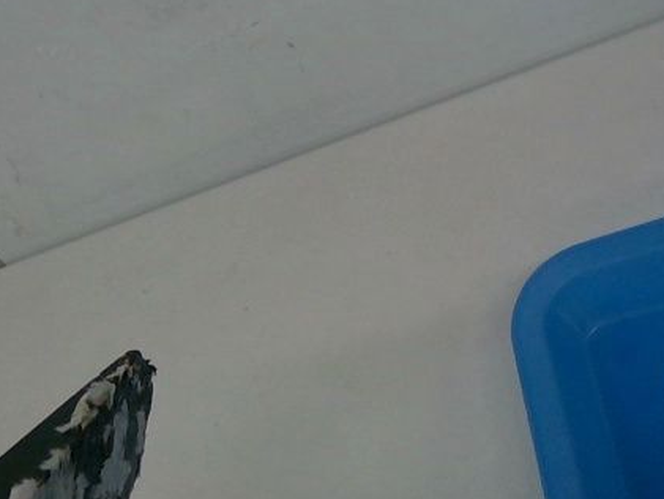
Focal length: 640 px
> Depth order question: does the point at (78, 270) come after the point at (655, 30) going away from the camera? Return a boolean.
true
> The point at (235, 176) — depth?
46.8 centimetres
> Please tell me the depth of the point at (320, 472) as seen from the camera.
29.2 centimetres
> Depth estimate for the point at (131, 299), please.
43.4 centimetres
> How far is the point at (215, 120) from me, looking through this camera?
44.1 centimetres
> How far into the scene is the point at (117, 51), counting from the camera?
41.7 centimetres
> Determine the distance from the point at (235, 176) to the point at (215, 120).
4.5 centimetres
